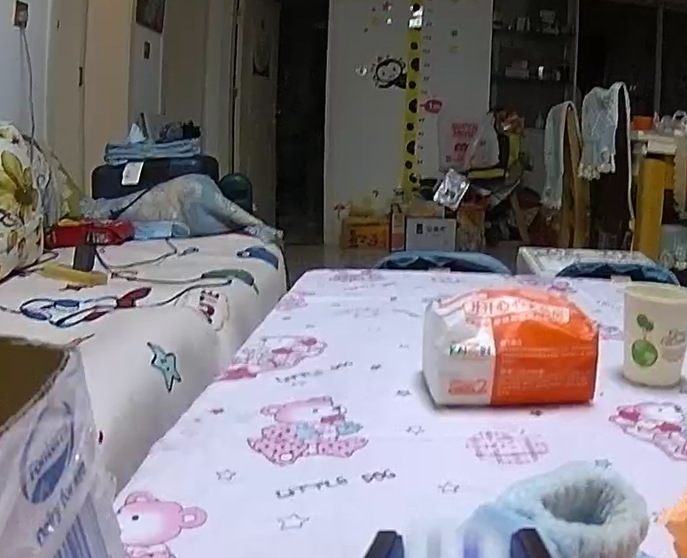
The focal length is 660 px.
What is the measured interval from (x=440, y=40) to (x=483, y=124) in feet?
2.004

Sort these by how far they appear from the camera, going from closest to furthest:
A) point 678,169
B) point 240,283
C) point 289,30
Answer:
point 240,283, point 678,169, point 289,30

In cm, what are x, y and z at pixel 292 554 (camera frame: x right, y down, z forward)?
(-2.7, 12.6, 29.0)

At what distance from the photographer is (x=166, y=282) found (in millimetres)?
1370

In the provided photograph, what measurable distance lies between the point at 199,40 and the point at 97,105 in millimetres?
1256

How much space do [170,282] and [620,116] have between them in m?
1.532

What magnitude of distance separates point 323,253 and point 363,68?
47.06 inches

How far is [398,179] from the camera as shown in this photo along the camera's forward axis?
412.8 cm

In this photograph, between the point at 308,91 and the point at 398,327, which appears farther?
the point at 308,91

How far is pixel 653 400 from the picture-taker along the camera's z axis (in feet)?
1.536

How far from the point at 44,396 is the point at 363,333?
48.5cm

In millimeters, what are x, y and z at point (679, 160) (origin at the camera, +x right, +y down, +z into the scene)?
(1018, -403, 1861)

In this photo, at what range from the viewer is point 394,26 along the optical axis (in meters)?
3.977

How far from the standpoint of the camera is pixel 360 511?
1.074 feet

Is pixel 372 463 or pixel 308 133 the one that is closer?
pixel 372 463

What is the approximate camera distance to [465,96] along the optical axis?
4018mm

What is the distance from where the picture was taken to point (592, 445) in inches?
15.54

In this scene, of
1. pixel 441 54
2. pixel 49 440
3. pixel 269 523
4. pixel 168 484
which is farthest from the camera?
pixel 441 54

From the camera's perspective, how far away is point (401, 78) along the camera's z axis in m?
4.030

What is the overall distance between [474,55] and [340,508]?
4.042 metres

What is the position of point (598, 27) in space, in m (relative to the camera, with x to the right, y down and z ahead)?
(1.812, -1.964, 4.501)

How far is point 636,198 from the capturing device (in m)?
2.062

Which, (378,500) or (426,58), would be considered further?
(426,58)
